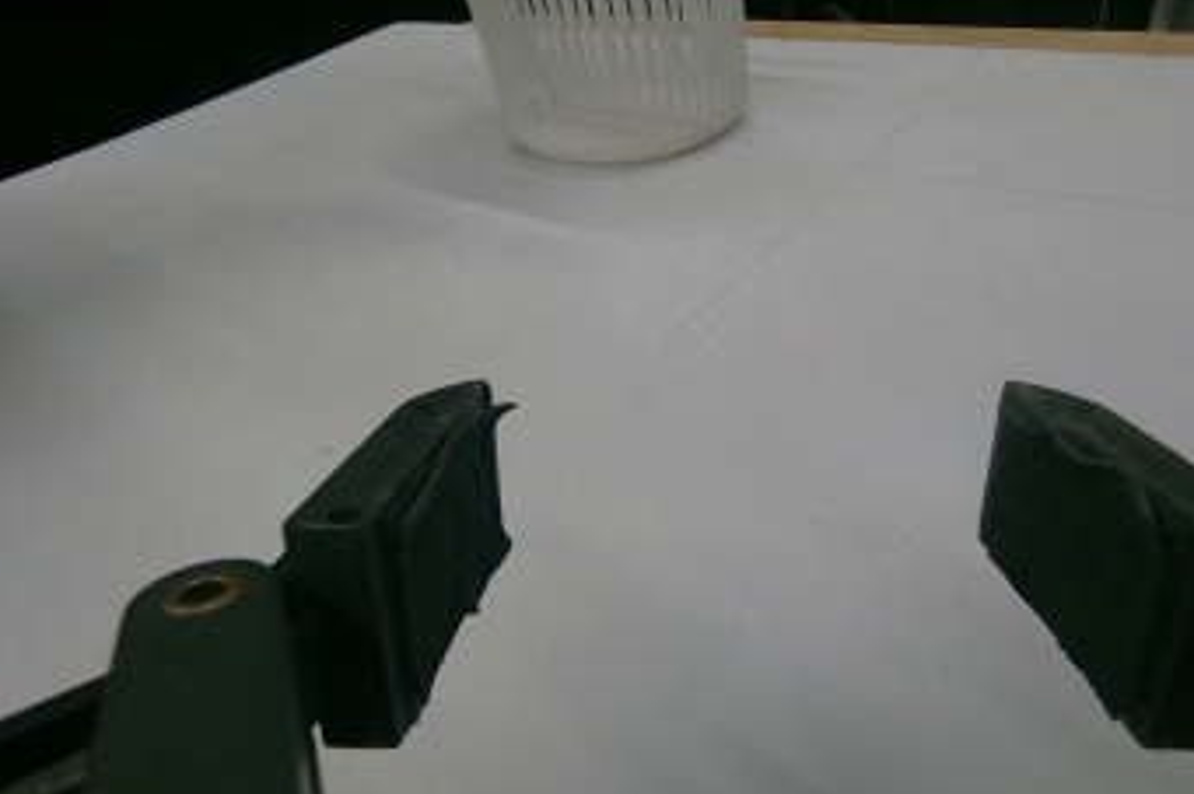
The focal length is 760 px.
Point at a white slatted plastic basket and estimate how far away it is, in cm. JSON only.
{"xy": [618, 64], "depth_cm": 31.5}
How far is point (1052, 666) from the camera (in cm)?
14.5
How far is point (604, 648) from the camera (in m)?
0.163
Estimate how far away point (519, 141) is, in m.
0.372
